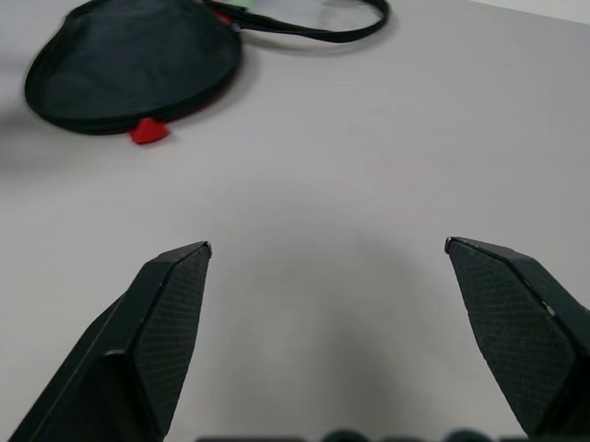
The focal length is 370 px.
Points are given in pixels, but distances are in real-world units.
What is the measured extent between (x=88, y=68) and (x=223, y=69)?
0.117 m

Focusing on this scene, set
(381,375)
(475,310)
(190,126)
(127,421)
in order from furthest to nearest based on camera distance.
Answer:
(190,126) > (381,375) > (475,310) > (127,421)

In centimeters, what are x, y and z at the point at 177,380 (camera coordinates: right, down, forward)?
(-2.4, 3.4, 7.6)

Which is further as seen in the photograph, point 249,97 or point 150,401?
point 249,97

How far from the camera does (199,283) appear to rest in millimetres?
95

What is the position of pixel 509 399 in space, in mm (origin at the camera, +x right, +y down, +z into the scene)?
(46, 37, 75)

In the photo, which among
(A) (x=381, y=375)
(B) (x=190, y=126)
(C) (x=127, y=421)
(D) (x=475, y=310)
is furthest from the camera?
(B) (x=190, y=126)

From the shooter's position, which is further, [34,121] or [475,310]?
[34,121]

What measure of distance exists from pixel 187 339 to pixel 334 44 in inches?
12.41

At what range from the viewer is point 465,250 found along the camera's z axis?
94 mm

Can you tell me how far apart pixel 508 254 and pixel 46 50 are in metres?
0.388

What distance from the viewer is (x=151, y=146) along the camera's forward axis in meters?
0.249

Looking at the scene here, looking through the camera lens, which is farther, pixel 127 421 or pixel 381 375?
pixel 381 375

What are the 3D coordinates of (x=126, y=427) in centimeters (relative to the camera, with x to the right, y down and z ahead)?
(-2.8, 3.6, 6.2)

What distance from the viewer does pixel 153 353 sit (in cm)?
6.5

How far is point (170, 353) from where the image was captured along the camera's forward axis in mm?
72

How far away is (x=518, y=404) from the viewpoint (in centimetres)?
7.2

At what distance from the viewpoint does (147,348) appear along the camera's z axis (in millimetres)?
63

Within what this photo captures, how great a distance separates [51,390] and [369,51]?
33.8 cm

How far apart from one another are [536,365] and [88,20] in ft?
1.430

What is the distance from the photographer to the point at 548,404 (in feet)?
0.210

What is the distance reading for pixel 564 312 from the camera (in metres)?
0.063

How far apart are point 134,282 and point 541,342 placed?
0.255 ft
